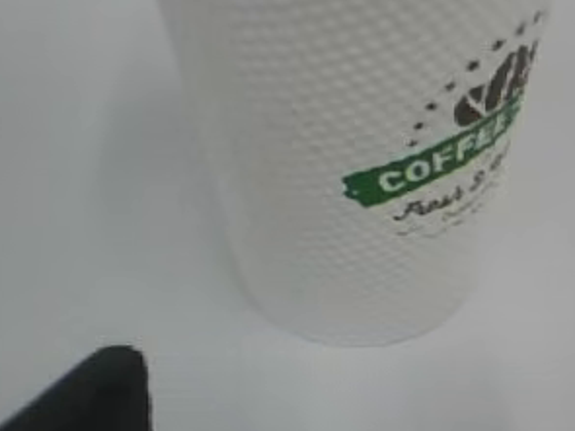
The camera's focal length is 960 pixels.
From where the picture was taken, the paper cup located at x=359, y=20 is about 0.140 metres away.
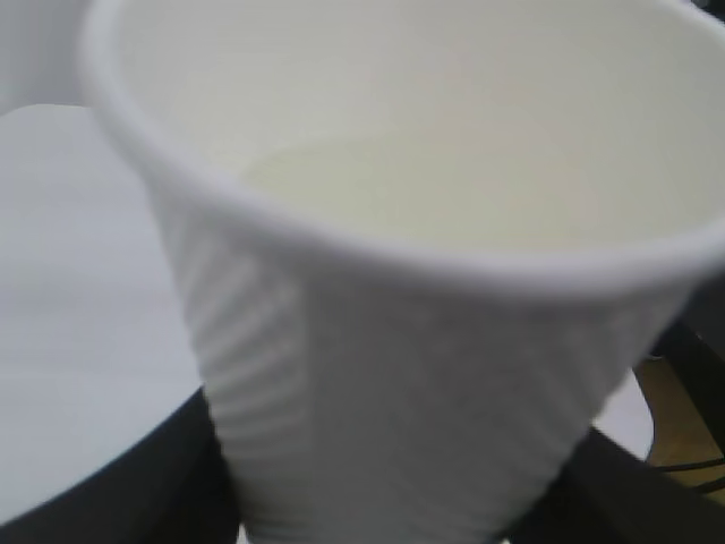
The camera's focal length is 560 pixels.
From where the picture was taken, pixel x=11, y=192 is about 0.465 metres away.
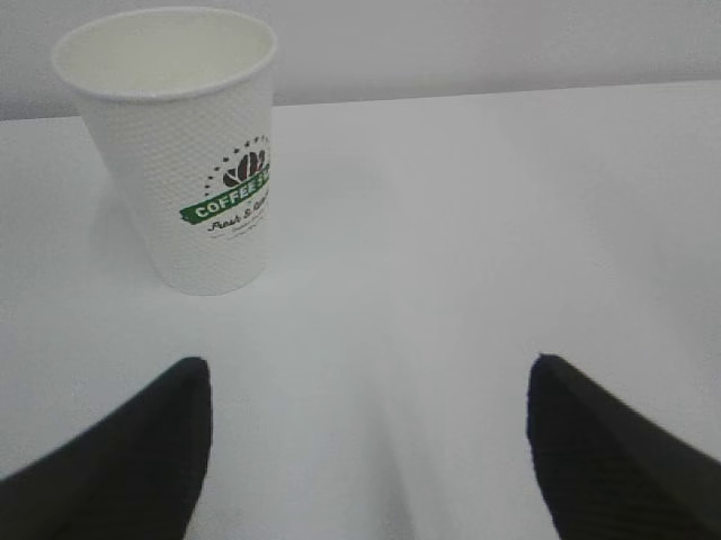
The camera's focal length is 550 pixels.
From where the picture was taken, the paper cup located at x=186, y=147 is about 0.210 metres away.
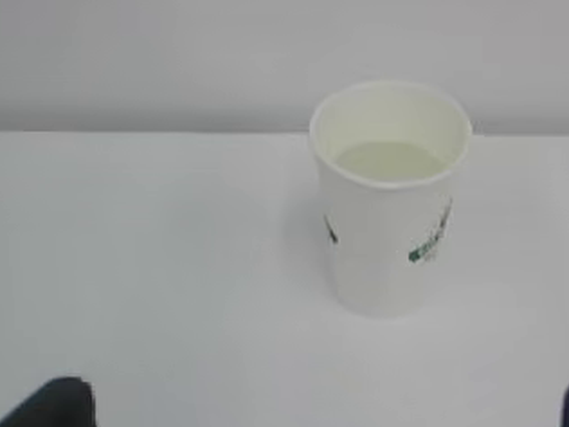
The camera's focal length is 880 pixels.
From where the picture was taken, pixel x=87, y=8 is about 0.597 metres away.
